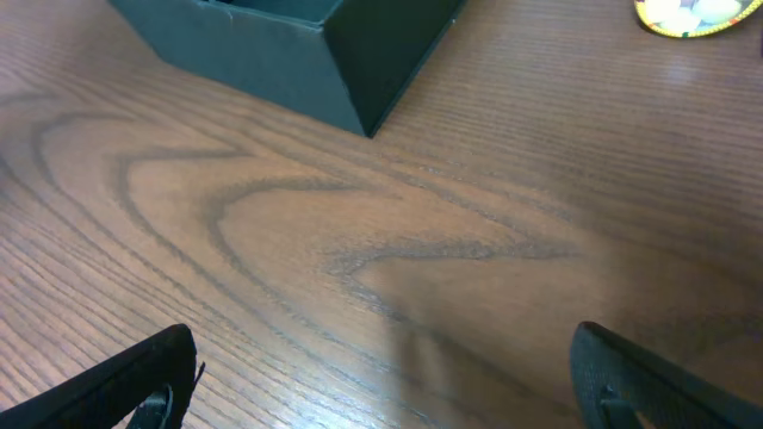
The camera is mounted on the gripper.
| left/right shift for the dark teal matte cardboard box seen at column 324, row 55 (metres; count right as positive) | -0.026 |
